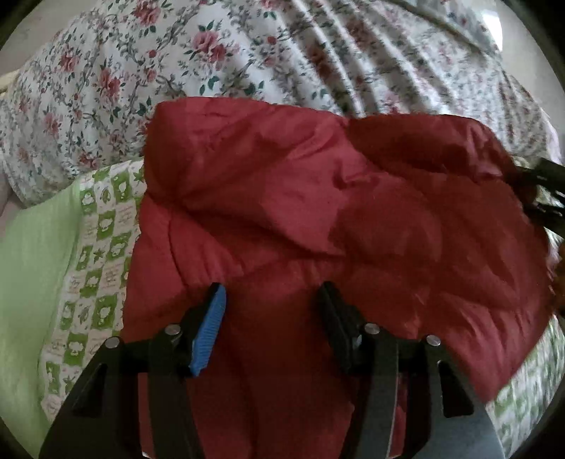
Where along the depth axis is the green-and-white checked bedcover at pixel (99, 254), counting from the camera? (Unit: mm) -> about 240 mm
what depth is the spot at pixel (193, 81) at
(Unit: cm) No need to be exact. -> about 20 cm
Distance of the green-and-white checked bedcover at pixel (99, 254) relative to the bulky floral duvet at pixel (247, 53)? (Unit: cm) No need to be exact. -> about 33 cm
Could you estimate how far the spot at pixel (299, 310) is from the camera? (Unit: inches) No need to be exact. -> about 4 in
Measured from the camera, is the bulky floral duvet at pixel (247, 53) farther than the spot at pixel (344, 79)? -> no
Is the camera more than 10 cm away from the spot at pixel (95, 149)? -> yes
